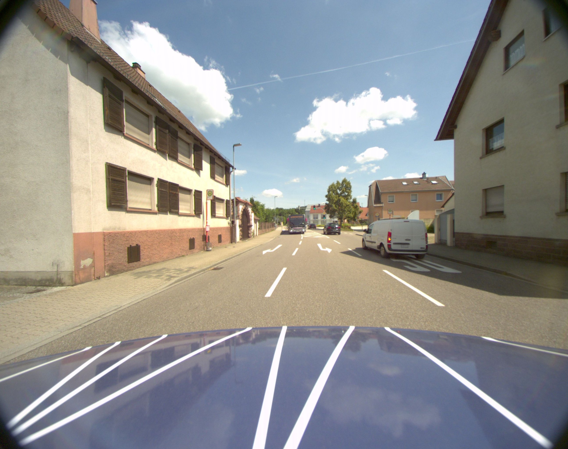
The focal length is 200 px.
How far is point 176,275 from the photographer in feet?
23.0

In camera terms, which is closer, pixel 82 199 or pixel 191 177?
pixel 82 199

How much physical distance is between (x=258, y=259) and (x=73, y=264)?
641 centimetres

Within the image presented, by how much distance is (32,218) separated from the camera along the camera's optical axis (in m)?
5.39

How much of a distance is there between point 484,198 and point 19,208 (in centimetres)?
1742

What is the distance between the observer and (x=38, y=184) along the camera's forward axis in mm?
5310

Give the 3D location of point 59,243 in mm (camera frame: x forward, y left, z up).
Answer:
(5338, 6036, -446)

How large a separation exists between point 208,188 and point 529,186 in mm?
15266

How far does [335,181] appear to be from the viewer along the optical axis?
4379cm

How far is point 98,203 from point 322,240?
15.9 metres

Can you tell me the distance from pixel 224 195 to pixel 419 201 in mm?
32973

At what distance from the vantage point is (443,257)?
30.3ft

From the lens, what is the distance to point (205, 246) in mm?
12346

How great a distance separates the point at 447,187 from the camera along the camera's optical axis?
1283 inches

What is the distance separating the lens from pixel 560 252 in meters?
6.59

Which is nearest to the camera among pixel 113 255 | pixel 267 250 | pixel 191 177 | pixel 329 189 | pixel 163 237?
pixel 113 255

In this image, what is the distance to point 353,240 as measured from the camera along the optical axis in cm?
1848

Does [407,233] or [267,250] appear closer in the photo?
[407,233]

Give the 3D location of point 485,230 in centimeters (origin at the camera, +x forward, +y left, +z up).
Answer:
(967, -969, -16)

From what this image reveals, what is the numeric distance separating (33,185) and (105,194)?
1.44 metres

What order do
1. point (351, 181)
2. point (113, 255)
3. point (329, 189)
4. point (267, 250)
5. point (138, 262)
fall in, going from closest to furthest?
point (113, 255) → point (138, 262) → point (267, 250) → point (351, 181) → point (329, 189)

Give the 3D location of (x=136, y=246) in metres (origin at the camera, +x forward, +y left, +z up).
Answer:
(7.30, 5.45, -0.73)

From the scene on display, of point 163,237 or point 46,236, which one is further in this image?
point 163,237
